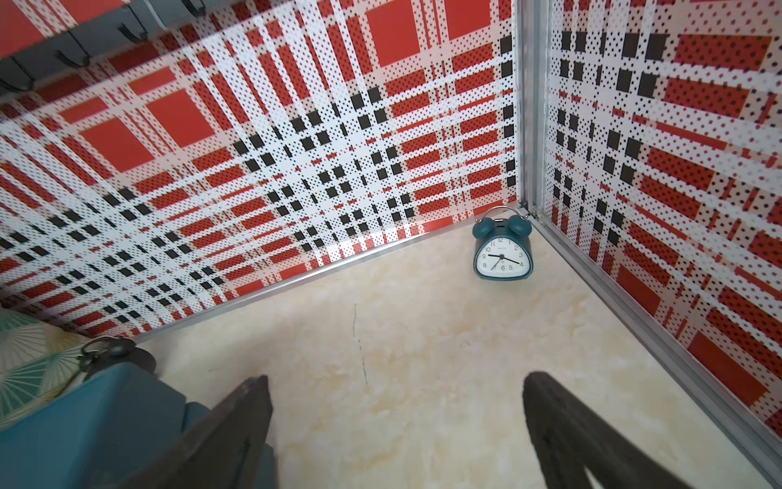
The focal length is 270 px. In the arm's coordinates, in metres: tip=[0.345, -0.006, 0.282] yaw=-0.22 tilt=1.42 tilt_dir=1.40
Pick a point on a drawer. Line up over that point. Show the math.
Drawer: at (84, 424)
Spot straight below the gripper: below the picture
Error right in the picture: about -0.241 m
Error up in the picture: about 0.035 m
Picture right, in the arm's axes = (cos(yaw), sin(yaw)) = (cos(-0.22), sin(-0.22)) = (0.976, -0.218)
Picture up, in the arm's axes = (-sin(yaw), cos(yaw)) = (0.218, 0.976)
Move = error right * picture right + error up * picture up = -0.241 * (0.976, -0.218) + 0.035 * (0.218, 0.976) = (-0.228, 0.087) m
Goal = tip + move = (0.345, -0.006) + (-0.228, 0.087) = (0.117, 0.081) m
Distance to move = sqrt((-0.228)^2 + 0.087^2) = 0.244 m
Lined up already (within 0.02 m)? 0.244 >= 0.02, so no
